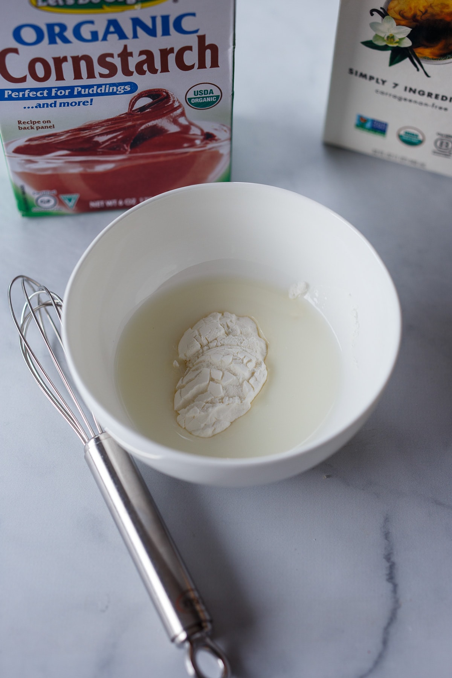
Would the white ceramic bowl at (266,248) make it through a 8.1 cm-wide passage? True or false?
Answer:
False.
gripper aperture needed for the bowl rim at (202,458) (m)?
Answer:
0.108
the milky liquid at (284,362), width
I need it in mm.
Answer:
89
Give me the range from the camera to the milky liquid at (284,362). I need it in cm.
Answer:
36.6
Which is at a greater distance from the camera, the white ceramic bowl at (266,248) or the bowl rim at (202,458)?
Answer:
white ceramic bowl
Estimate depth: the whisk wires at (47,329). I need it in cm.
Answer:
38.6
